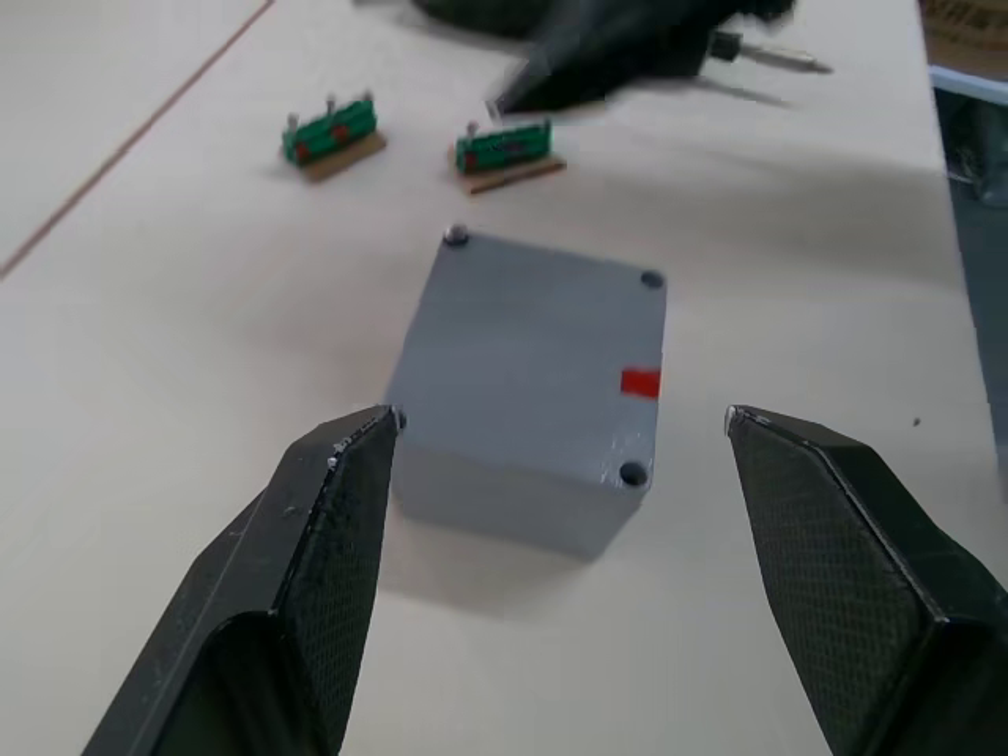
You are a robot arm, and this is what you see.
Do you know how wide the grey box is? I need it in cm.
7.0
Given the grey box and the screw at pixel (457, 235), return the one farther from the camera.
screw
